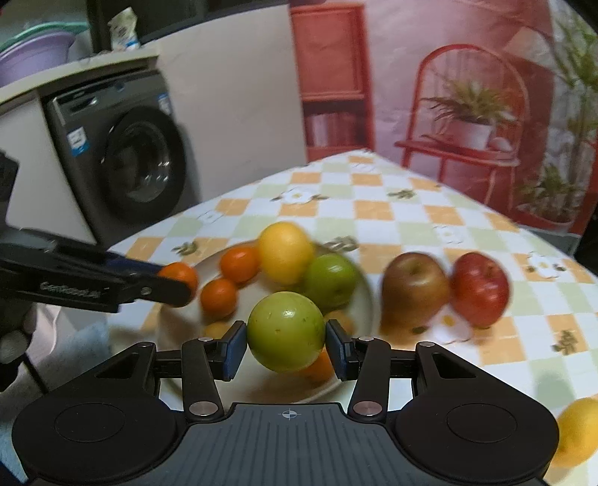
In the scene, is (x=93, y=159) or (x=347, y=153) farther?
(x=93, y=159)

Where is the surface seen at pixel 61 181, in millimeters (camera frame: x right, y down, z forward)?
(-728, -258, 654)

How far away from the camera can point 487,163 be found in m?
0.686

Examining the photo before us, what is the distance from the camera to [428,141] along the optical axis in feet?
2.343

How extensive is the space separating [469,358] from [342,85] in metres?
0.745

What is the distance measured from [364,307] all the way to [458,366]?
0.164m

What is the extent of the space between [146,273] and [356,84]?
0.755 metres

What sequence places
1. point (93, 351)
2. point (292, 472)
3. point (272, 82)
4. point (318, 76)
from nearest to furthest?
point (292, 472) < point (93, 351) < point (318, 76) < point (272, 82)

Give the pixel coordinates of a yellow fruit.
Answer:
(577, 432)

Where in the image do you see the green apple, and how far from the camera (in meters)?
(286, 330), 0.127 meters

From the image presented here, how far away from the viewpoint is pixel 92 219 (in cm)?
77.7

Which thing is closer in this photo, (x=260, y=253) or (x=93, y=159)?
(x=260, y=253)

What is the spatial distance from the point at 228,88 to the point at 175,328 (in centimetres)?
110.2

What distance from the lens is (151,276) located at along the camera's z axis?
0.172 metres

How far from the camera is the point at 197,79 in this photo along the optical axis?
97.9cm

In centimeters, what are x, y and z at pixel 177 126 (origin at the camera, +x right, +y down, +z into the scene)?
(-47.4, -58.8, 105.0)

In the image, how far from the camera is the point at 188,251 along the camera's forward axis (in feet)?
1.177

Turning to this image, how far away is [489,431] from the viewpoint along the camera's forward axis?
0.039 m

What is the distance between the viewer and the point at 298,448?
0.046 metres
